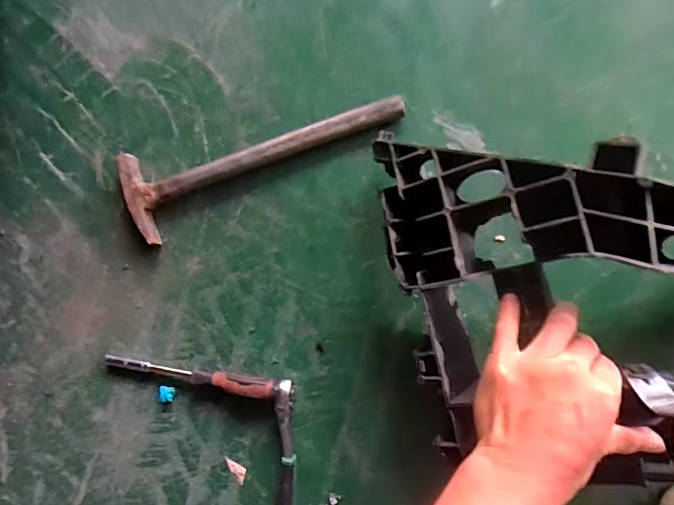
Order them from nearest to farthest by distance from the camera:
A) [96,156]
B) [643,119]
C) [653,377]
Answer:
[653,377] → [643,119] → [96,156]

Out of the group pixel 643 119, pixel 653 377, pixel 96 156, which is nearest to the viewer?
pixel 653 377

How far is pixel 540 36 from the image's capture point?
0.455 metres

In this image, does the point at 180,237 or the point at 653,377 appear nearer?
the point at 653,377

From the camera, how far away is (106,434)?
49.3 centimetres

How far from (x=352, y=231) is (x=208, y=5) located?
0.924 feet

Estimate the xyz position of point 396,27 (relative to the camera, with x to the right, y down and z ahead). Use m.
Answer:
(0.060, -0.226, 0.466)

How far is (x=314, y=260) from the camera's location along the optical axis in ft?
1.552

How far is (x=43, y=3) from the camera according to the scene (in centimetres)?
49.2

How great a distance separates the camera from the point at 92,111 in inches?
19.35

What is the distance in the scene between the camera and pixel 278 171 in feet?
1.559

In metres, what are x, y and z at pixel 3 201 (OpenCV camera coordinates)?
(-0.368, -0.056, 0.497)

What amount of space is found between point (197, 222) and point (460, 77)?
12.03 inches

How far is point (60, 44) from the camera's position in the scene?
0.493m

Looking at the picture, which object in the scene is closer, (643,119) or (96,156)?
(643,119)

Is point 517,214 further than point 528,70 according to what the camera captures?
No

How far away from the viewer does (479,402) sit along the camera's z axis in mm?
338

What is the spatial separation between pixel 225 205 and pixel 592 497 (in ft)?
1.566

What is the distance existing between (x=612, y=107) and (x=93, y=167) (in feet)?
1.740

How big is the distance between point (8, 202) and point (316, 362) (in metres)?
0.380

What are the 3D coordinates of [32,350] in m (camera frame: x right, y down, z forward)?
(-0.333, 0.107, 0.495)

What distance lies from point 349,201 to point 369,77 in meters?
0.129

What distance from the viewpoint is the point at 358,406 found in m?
0.471
